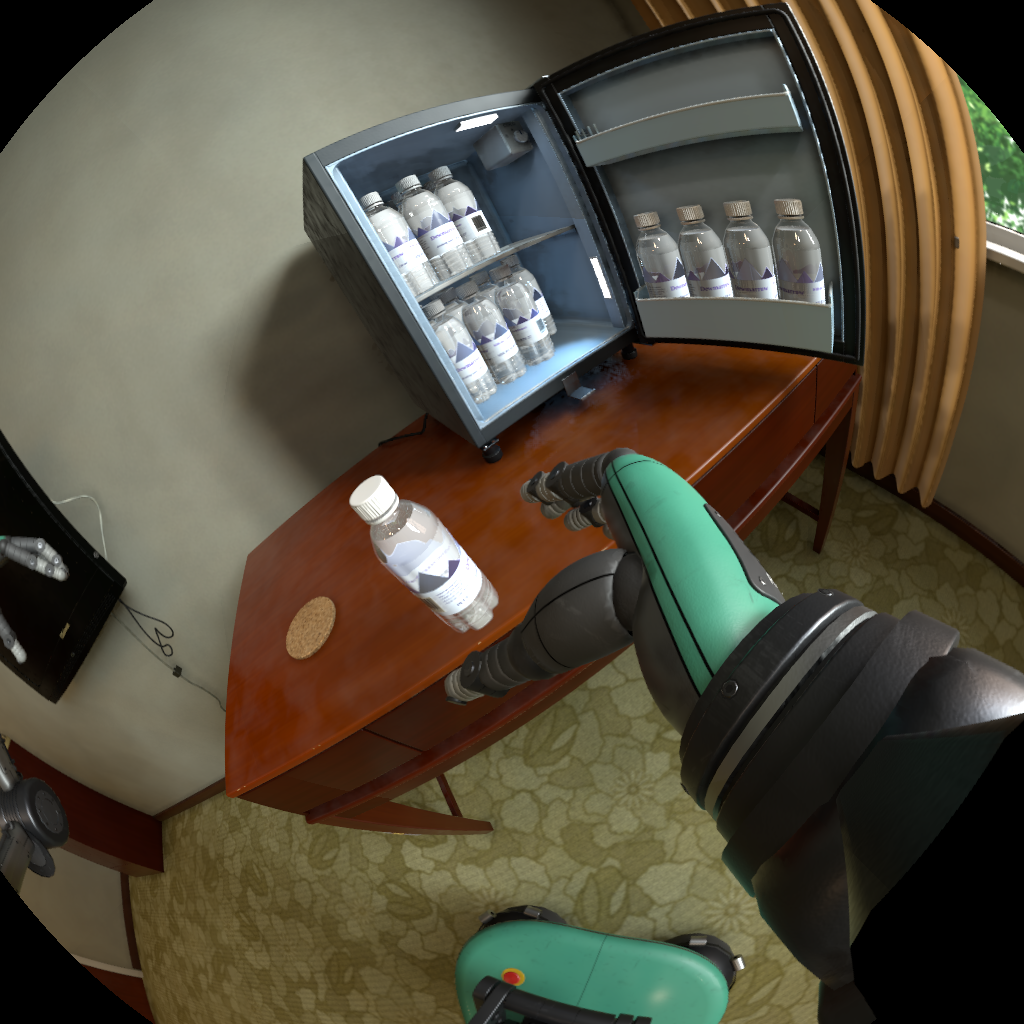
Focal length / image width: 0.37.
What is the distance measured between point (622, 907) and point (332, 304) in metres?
1.506

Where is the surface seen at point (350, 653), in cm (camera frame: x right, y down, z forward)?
(-18.8, 16.5, 39.0)

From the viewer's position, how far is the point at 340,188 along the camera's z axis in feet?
0.898

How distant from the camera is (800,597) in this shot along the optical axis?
0.208 feet

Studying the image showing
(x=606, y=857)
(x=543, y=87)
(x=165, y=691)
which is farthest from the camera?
(x=165, y=691)

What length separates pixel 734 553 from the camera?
0.277 feet

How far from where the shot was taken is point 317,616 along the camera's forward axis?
454 mm

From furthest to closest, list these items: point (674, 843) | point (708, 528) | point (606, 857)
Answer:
point (606, 857), point (674, 843), point (708, 528)

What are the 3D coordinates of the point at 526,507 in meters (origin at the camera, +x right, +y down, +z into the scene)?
(0.017, -0.005, 0.438)

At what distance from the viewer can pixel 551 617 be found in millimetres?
105

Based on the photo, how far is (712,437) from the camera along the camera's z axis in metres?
0.386

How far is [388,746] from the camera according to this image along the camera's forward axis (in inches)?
14.23

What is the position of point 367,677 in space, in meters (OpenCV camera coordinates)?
(-0.154, 0.177, 0.356)

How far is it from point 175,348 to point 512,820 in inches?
54.75

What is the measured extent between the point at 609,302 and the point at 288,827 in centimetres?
191.8

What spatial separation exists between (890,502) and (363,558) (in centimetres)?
157.0

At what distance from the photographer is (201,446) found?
24.84 inches

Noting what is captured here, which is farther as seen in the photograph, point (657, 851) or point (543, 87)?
point (657, 851)

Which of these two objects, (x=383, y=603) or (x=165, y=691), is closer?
(x=383, y=603)

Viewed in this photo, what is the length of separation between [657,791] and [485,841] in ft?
1.581

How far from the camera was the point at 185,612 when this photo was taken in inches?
29.82

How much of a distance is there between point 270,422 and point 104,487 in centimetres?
50.2

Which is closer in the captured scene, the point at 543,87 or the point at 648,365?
the point at 543,87
